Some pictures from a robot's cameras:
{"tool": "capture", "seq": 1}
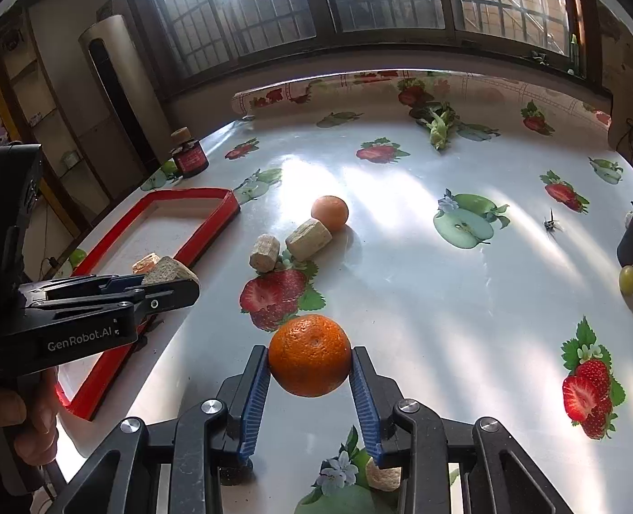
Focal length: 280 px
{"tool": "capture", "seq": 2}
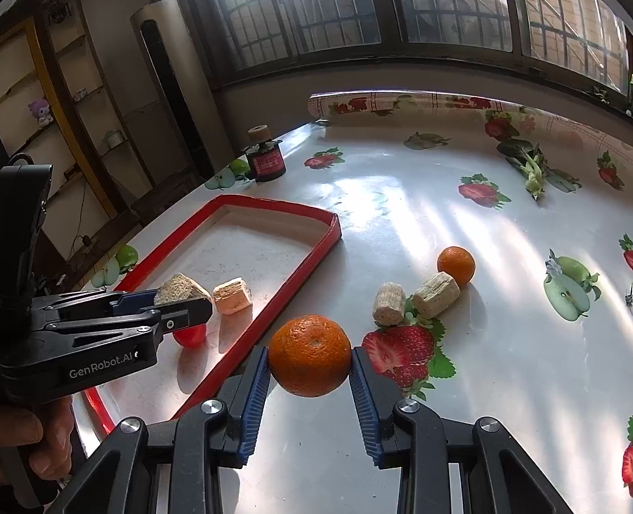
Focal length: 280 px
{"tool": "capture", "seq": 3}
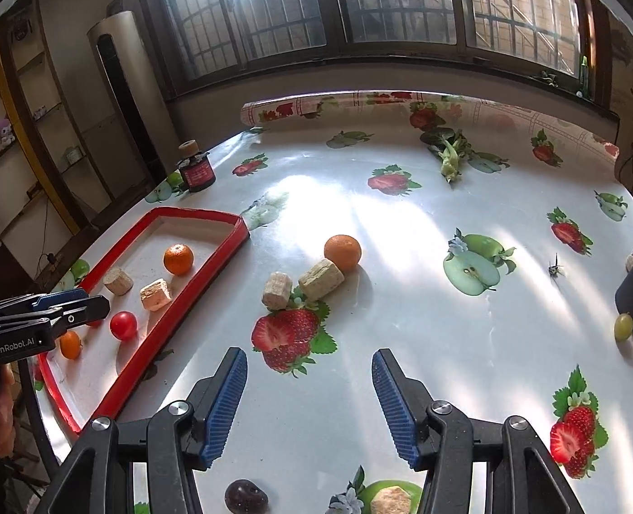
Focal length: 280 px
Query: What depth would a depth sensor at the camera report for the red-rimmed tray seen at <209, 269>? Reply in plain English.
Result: The depth is 27 cm.
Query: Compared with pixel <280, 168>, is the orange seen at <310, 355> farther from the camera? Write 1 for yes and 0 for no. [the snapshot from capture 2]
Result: 0
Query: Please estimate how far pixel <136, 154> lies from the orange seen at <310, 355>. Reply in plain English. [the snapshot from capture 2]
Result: Approximately 214 cm.
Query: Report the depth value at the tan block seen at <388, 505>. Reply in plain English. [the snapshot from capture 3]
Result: Somewhere near 11 cm.
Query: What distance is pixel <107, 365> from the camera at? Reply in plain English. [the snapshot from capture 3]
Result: Pixel <107, 365> sits about 22 cm away.
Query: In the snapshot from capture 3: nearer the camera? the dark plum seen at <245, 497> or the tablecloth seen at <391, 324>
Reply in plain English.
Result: It's the dark plum.
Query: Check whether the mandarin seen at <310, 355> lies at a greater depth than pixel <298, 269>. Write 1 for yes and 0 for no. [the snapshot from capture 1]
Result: 0
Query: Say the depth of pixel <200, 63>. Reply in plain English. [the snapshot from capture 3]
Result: Roughly 164 cm.
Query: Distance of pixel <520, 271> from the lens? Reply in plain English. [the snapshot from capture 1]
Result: Estimated at 19 cm.
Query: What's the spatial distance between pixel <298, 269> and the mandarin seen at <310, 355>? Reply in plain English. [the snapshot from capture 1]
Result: 14 cm
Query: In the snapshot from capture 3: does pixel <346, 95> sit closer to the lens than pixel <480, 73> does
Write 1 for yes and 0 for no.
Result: 1
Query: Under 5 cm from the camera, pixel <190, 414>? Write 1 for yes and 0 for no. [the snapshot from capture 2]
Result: 0
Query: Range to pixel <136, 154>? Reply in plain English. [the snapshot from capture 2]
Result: It's 161 cm away.
